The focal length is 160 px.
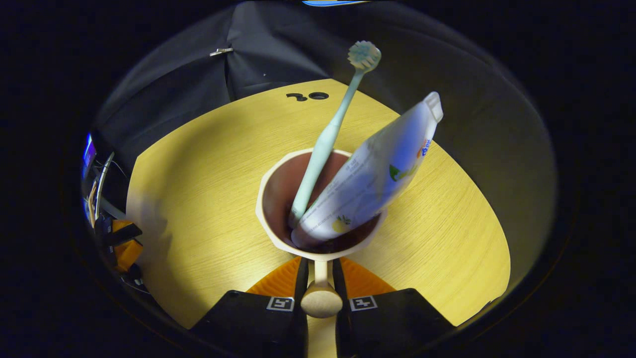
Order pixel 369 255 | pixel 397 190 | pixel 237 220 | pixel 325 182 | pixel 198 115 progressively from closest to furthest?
pixel 397 190, pixel 325 182, pixel 369 255, pixel 237 220, pixel 198 115

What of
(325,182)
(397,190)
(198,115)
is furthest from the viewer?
(198,115)

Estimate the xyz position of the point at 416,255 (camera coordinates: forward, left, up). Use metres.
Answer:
(0.155, -0.122, -0.103)

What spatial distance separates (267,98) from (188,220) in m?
0.399

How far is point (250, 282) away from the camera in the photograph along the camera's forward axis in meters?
0.143

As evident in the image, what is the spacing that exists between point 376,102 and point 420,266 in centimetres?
42.3

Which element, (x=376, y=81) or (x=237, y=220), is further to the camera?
(x=376, y=81)

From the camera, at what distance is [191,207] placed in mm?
197

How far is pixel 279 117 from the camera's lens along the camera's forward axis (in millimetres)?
319

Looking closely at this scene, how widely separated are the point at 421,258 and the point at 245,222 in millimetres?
235

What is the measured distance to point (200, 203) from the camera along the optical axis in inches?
7.96

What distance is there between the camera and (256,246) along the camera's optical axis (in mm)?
170

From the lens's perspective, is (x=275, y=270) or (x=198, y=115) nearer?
(x=275, y=270)

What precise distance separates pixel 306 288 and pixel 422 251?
159mm

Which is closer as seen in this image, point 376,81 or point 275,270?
point 275,270

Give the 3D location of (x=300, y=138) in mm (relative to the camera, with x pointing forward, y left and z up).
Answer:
(274, 32, 89)

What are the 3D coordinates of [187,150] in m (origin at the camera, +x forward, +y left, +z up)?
(0.274, 0.306, 0.086)

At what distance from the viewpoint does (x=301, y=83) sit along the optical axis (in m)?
0.441

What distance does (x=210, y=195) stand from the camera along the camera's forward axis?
210 mm

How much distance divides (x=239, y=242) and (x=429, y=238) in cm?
24.7

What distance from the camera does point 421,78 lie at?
18.6cm

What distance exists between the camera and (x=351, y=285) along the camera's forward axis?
83mm

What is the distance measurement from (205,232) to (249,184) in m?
0.107
